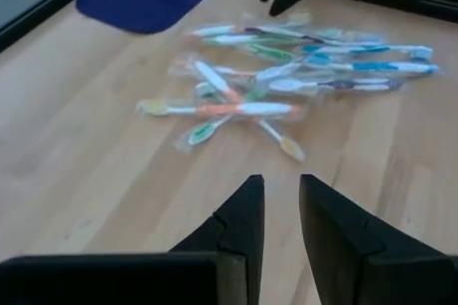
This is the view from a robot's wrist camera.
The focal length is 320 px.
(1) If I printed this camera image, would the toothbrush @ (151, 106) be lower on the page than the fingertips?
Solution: nope
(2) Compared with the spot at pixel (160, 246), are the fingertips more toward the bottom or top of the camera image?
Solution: top
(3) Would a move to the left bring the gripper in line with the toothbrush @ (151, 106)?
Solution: yep
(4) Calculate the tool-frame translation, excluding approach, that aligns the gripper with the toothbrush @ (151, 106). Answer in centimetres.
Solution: 13.0 centimetres left; 5.2 centimetres down
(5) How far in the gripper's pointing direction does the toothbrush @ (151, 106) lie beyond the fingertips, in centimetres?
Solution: approximately 27.8 centimetres
